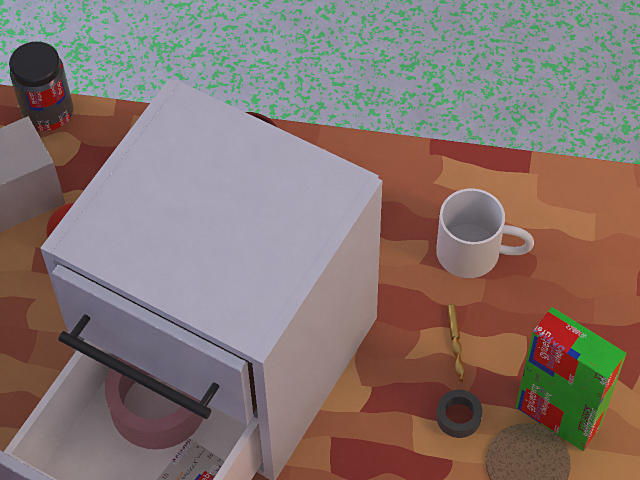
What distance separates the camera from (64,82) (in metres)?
1.905

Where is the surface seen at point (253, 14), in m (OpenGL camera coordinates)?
(-0.131, 0.444, -3.157)

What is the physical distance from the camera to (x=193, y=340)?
1499mm

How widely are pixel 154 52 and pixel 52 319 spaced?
136.6cm

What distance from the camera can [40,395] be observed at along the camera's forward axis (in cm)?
177.8

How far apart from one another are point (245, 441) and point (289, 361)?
0.395ft

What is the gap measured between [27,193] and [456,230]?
0.500 metres

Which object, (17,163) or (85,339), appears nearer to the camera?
(85,339)

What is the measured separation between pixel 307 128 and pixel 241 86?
113.6cm

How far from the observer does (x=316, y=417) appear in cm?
176.1

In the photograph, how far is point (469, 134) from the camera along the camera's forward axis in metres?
3.009

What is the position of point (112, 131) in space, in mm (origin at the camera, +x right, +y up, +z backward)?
(-253, 132, -1955)

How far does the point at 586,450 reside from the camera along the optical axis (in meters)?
1.738

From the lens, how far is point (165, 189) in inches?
61.69

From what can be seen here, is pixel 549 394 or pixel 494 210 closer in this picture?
pixel 549 394

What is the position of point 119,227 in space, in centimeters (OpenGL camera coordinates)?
(-19.3, 1.2, -154.6)

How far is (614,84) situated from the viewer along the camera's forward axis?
306.2 centimetres

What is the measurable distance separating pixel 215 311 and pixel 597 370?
386 mm

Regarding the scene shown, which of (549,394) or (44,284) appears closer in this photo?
(549,394)

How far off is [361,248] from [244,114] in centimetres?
17.9

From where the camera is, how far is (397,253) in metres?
1.864
